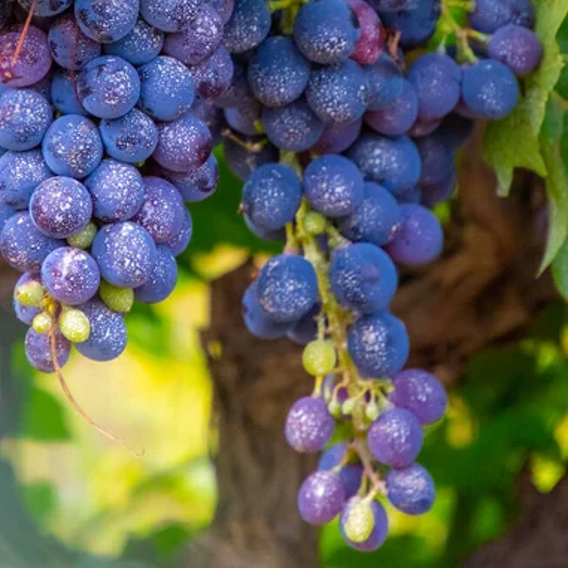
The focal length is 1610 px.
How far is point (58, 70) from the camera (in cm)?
32.9
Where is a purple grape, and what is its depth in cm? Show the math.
Location: (124, 254)
Edges: (106, 225), (143, 282)
Span in pixels = √((143 − 106)² + (282 − 225)²) = 68 px
Real span ≈ 1.3 cm
Distance from the camera = focal length × real span / span in pixels = 1610 × 1.3 / 68 = 30.8 cm
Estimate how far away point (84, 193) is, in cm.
31.6
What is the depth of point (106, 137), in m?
0.322
